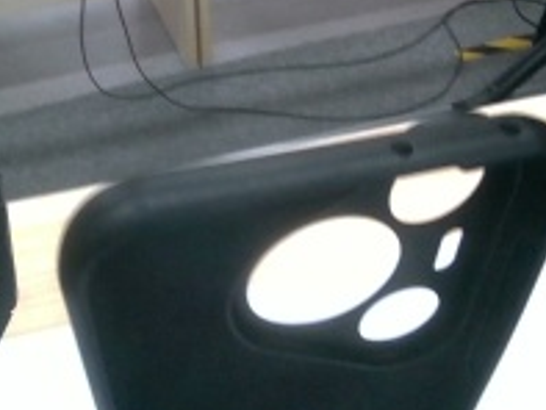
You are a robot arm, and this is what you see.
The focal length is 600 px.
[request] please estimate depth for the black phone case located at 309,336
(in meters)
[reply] 0.115 m
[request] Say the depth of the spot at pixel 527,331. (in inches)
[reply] 10.3 in
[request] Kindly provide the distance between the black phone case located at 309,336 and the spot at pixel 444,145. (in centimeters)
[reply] 4.8 cm
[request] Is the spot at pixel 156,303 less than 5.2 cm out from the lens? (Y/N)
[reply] N
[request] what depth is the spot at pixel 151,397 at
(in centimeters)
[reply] 10.3 cm
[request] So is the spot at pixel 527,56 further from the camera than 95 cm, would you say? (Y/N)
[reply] Y
